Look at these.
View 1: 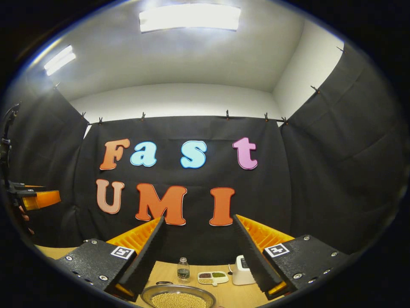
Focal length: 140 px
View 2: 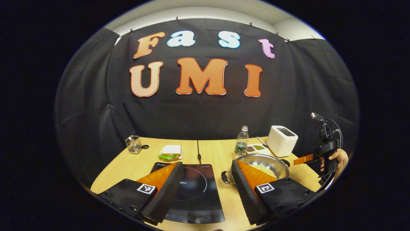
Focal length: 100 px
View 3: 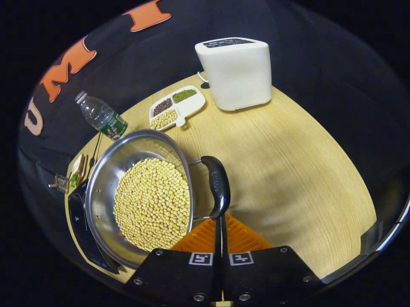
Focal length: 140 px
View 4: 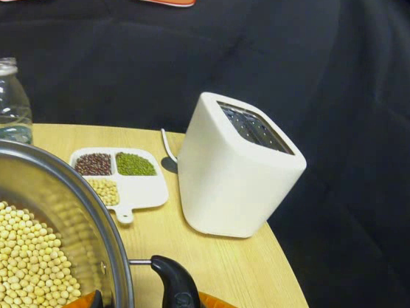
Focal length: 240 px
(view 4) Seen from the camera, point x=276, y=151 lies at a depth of 10.5in.
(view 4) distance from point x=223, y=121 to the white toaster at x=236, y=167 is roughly 3.0in
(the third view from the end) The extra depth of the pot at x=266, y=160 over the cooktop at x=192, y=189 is 4.9in.
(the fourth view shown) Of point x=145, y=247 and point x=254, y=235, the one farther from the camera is point x=254, y=235.
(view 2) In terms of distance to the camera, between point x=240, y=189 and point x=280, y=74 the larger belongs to point x=280, y=74.
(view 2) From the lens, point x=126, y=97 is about 26.3in away.
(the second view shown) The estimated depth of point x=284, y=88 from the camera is 25.3in.
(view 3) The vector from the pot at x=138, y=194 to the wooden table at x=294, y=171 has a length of 10.7in.
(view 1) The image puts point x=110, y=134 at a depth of 35.4in.
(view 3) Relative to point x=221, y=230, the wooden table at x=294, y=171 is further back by 2.5in.
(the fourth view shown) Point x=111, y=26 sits 17.7in from the camera.
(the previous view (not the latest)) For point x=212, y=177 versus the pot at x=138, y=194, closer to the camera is point x=212, y=177.
